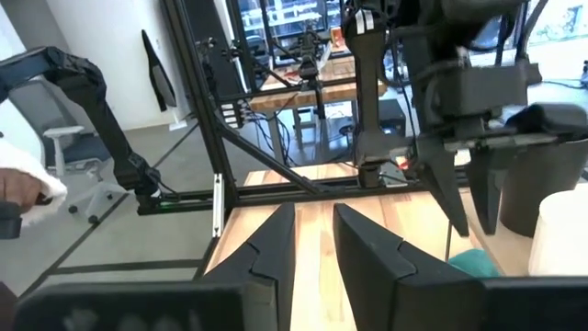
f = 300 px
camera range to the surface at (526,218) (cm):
36
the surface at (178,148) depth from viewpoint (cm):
381
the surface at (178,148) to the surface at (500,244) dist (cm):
386
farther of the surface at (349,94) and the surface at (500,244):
surface at (349,94)
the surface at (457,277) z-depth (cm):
6
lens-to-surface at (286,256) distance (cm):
7
